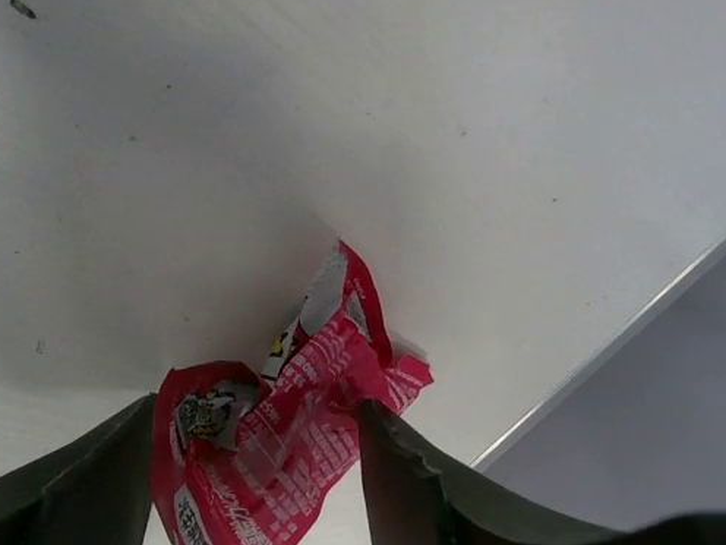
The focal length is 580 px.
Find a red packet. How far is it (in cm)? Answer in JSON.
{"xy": [252, 446], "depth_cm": 14.0}
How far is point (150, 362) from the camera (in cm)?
14.8
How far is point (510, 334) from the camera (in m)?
0.177
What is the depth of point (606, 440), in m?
0.216
